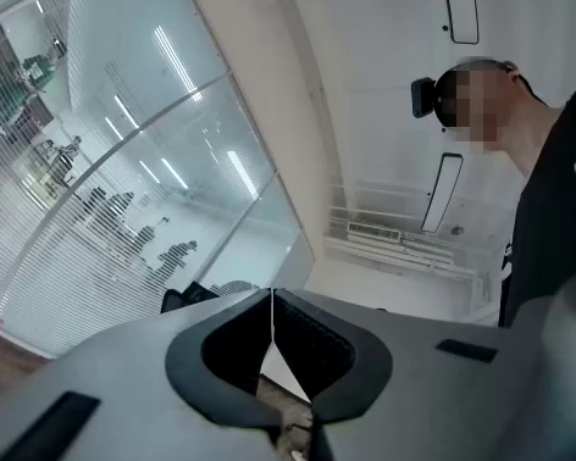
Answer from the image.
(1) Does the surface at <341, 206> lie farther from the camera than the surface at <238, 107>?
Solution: yes
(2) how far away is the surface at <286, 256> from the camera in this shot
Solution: Close to 2.17 m.
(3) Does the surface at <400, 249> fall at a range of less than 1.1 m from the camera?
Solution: no
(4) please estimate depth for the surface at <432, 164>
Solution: The camera is 1.75 m from the surface at <432, 164>.
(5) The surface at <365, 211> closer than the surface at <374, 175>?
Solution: no
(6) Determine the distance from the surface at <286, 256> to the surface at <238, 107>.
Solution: That's roughly 1.63 m.
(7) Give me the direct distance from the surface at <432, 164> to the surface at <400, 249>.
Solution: About 1.27 m apart.
